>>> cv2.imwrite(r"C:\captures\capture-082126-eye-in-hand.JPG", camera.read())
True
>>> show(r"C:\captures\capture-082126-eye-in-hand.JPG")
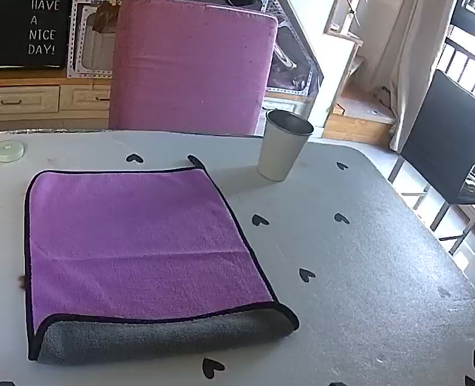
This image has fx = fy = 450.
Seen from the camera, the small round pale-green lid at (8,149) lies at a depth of 0.63 m.
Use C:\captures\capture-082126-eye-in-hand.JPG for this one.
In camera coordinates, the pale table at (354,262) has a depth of 0.66 m.
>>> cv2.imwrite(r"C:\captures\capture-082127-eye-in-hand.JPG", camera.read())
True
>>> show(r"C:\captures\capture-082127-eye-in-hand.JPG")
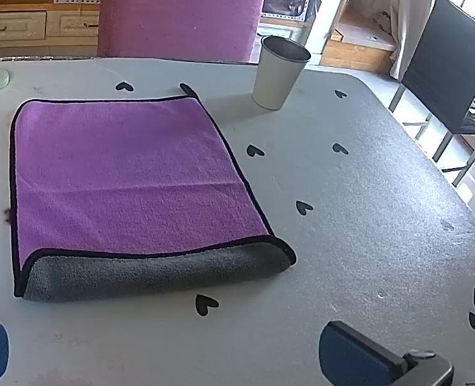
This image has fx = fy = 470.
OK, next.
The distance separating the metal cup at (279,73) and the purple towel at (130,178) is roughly 0.30 m.
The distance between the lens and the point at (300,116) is 0.78 m.
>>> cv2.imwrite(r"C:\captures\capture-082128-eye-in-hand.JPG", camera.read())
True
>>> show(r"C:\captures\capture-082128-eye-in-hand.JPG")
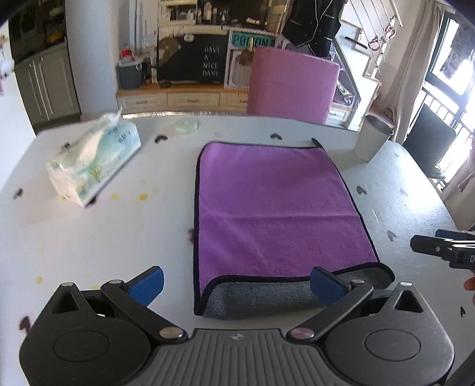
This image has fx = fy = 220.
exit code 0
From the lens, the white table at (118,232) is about 0.29 m away.
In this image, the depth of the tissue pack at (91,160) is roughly 0.29 m.
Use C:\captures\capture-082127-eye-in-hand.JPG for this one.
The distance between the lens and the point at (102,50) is 1.95 m.
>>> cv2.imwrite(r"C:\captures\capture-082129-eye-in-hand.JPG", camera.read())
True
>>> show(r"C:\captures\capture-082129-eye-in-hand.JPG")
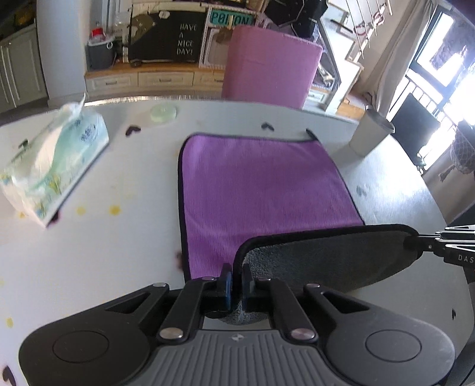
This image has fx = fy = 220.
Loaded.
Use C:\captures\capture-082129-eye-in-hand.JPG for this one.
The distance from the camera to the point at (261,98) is 1.72 m.
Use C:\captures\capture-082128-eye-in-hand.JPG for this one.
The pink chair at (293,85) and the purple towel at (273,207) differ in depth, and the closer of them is the purple towel.
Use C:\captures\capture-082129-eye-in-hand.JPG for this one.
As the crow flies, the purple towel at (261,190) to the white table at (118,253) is 0.21 m.
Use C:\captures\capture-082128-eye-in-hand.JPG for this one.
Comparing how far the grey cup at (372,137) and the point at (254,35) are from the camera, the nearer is the grey cup at (372,137).
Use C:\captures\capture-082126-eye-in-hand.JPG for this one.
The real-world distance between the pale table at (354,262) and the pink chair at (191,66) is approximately 1.57 m.
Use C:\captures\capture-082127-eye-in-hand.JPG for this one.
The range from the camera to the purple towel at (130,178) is 0.55 m.
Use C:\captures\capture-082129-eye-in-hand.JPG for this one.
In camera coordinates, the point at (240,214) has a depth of 0.29 m.
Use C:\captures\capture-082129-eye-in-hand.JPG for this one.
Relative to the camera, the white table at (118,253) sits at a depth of 0.22 m.
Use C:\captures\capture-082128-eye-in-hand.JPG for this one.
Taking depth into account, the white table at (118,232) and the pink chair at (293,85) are 1.74 m apart.
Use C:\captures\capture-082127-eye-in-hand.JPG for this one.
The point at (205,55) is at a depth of 2.17 m.
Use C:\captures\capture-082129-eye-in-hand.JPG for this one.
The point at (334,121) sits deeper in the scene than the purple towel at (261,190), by 0.21 m.
